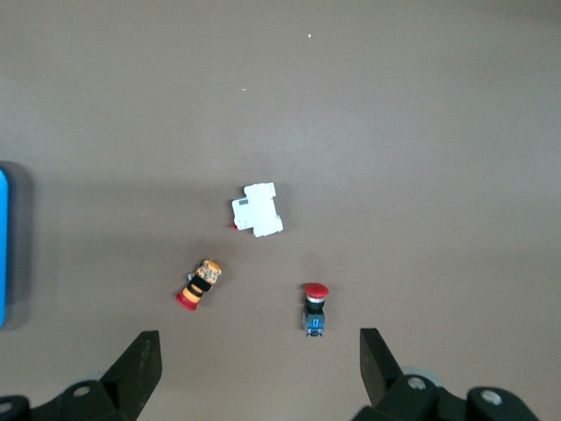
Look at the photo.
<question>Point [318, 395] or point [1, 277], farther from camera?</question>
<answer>Point [318, 395].</answer>
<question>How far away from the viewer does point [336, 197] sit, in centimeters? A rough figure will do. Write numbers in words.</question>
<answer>Fifty-five centimetres.</answer>
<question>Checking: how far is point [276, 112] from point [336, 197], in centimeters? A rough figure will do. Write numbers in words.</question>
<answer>Sixteen centimetres.</answer>
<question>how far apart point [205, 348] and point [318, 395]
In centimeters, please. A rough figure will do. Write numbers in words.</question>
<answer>Twenty-two centimetres.</answer>
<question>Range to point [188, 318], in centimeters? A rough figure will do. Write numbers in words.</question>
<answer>Fifty-five centimetres.</answer>
